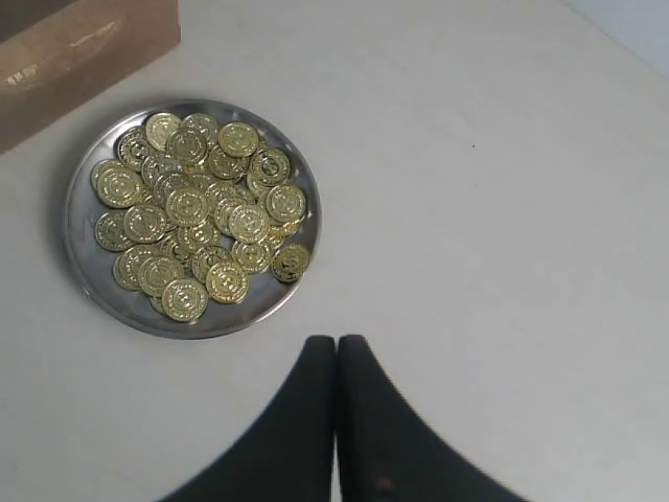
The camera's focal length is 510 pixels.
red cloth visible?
No.
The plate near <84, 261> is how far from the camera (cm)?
39.9 centimetres, roughly.
